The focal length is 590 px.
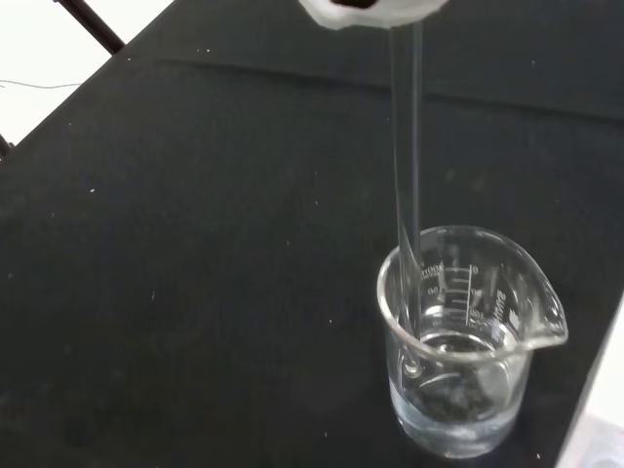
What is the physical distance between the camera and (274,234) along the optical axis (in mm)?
407

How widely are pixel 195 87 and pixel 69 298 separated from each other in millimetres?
234

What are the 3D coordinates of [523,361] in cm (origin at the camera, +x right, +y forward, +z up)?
(8.7, 25.2, -5.3)

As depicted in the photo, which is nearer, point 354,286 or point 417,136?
point 354,286

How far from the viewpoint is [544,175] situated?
16.11 inches

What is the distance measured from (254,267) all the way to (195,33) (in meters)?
0.320

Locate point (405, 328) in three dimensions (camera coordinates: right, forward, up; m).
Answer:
(0.044, 0.290, -0.045)

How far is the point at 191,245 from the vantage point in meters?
0.410

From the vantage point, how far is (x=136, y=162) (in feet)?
1.570

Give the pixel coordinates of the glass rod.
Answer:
[407, 175]

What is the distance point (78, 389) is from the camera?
346mm

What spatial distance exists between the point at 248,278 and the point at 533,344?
8.10 inches

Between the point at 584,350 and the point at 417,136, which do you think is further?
the point at 417,136

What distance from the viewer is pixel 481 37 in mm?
529

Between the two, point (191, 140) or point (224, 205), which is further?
point (191, 140)

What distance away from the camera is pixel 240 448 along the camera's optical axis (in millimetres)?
310

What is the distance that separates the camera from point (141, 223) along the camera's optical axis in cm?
43.1

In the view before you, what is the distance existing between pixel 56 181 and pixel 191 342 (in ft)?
0.676
